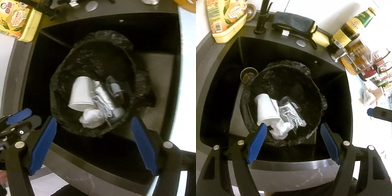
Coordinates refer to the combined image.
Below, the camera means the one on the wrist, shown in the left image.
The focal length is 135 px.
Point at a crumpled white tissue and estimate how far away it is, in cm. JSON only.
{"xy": [91, 119], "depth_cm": 33.6}
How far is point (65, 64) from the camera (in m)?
0.385
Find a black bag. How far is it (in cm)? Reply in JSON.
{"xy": [101, 42], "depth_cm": 32.8}
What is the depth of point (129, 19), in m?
0.246
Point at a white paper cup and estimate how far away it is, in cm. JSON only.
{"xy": [81, 93], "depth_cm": 37.3}
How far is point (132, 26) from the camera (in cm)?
27.0
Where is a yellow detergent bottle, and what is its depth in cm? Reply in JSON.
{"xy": [11, 16], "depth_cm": 30.9}
